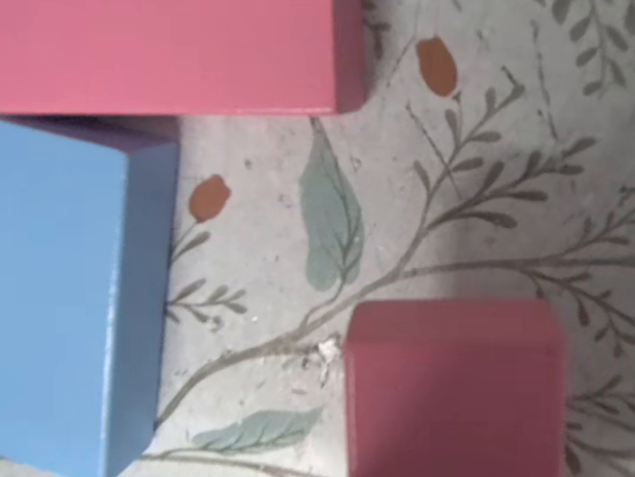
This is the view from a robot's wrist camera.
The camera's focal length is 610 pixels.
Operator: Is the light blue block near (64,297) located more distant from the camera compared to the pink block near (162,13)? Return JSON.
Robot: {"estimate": true}
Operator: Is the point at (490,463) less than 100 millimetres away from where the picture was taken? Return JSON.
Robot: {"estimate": true}
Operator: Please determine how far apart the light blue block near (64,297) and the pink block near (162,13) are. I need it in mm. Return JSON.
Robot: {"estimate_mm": 50}
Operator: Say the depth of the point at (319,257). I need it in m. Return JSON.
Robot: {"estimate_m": 0.117}
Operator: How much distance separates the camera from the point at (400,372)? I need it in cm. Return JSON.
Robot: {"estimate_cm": 8.1}
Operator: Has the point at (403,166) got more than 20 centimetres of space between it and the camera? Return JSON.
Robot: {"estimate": false}
